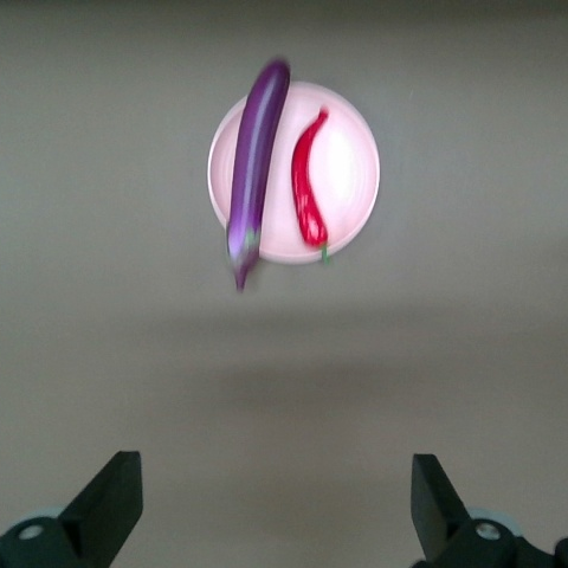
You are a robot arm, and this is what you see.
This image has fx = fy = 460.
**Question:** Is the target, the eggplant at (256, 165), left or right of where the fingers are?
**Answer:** Left

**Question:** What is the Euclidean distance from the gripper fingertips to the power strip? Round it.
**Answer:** I can't tell, because I don't see any power strip.

